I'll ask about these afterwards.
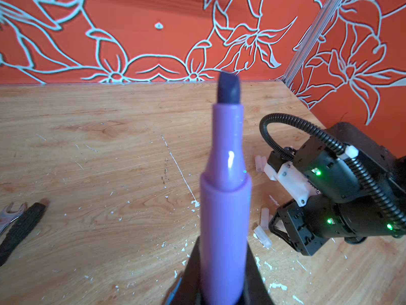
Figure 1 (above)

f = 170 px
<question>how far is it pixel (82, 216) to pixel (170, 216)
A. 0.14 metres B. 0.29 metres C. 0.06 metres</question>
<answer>A</answer>
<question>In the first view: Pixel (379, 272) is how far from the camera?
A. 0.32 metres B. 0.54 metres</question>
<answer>A</answer>
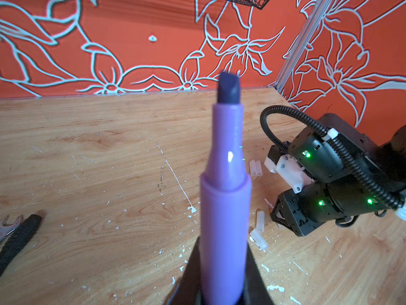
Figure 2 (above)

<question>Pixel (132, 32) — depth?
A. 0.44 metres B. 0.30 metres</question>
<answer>A</answer>
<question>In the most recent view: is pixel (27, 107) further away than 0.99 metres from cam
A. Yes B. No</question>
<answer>B</answer>
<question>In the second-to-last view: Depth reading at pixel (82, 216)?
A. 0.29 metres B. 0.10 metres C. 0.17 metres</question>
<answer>A</answer>
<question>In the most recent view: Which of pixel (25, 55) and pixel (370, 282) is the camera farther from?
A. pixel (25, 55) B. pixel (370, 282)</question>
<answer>A</answer>
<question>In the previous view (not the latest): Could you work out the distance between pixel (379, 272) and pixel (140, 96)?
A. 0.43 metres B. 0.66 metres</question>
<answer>B</answer>
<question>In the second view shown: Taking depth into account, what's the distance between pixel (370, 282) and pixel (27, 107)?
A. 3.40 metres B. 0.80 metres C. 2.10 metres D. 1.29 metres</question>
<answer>B</answer>
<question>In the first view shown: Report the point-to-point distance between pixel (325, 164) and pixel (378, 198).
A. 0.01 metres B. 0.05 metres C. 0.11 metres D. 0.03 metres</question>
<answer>B</answer>
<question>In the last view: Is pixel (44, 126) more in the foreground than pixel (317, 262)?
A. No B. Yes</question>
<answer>A</answer>
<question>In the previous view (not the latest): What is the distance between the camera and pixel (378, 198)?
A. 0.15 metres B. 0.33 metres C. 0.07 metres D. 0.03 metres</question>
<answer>A</answer>
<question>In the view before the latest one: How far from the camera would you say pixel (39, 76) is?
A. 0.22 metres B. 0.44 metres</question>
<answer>B</answer>
